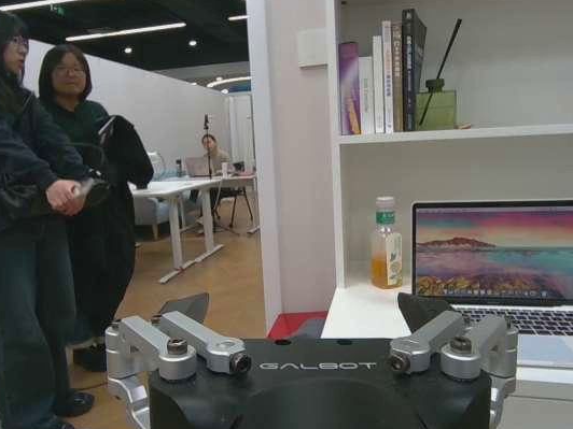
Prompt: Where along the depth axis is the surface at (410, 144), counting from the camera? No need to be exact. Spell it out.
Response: One hundred nine centimetres

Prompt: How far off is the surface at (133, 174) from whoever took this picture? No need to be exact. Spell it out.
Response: Two hundred ten centimetres

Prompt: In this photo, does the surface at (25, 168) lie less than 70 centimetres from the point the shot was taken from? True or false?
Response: False

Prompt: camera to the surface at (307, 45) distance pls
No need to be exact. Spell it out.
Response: One hundred eleven centimetres

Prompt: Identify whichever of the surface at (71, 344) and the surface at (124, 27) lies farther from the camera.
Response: The surface at (124, 27)

